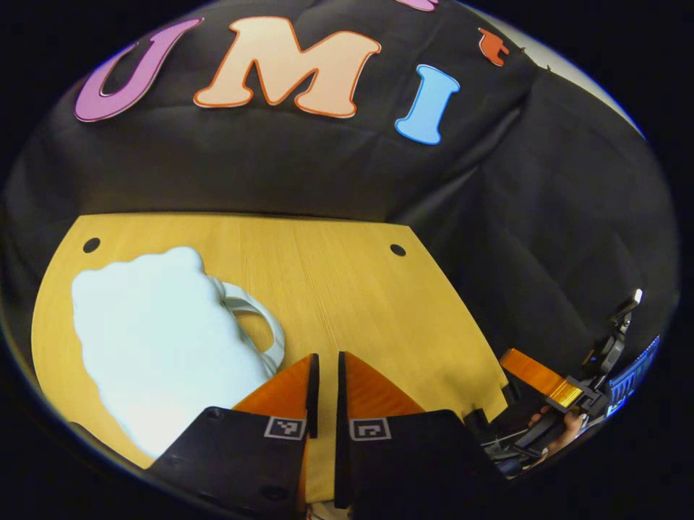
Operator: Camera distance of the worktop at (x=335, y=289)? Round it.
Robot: about 46 cm
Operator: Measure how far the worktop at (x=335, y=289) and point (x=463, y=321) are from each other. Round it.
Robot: about 33 cm
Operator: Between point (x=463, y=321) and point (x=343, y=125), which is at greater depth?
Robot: point (x=463, y=321)
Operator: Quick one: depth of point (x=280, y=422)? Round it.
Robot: about 6 cm
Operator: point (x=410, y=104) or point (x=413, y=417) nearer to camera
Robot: point (x=413, y=417)
